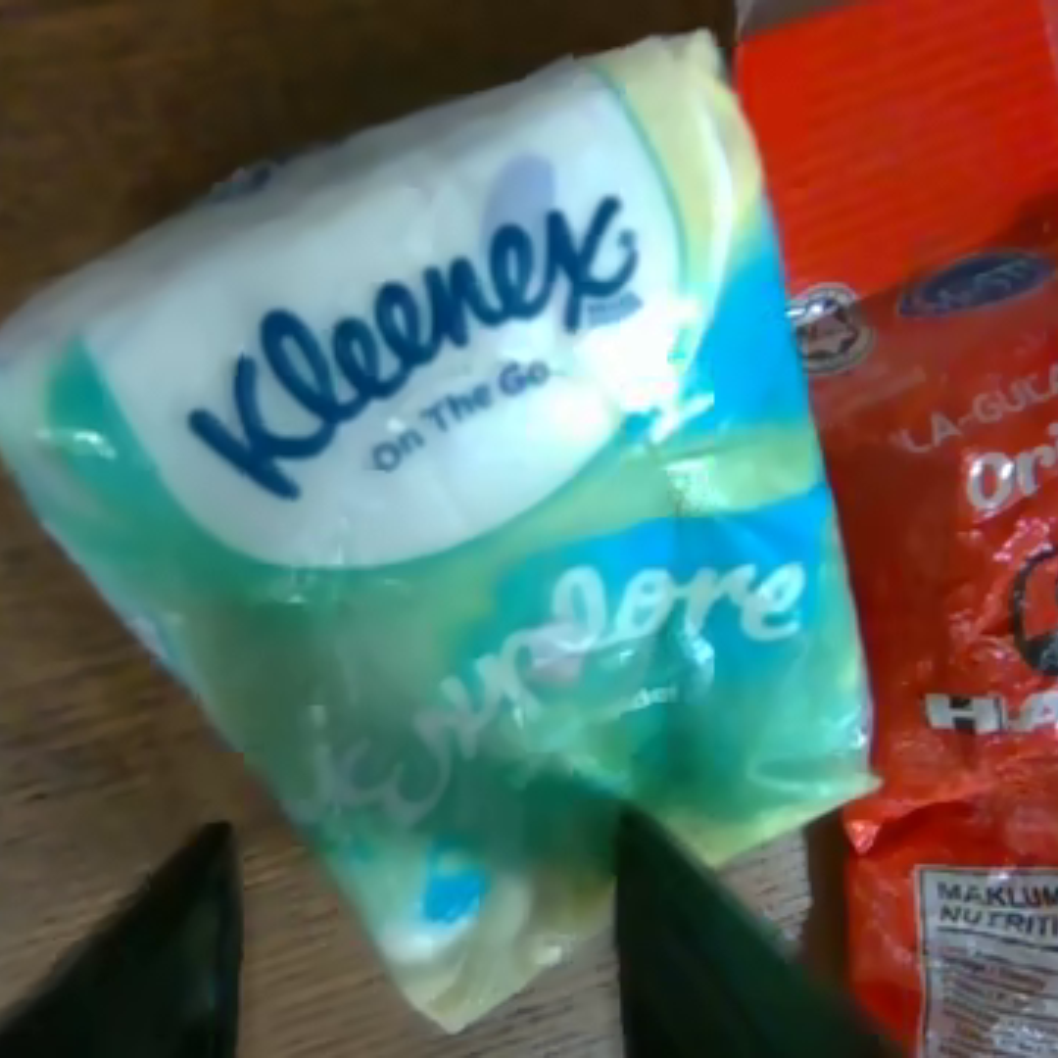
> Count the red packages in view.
There is one red package in view.
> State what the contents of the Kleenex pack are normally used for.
They are normally used for wiping the nose, face or hands.
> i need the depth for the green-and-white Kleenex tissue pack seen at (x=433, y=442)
65 mm, roughly.
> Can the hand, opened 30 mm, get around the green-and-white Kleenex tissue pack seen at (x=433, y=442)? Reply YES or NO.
NO.
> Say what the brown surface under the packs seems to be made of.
Wood
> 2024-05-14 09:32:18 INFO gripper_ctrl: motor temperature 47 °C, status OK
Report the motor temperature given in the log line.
47 °C
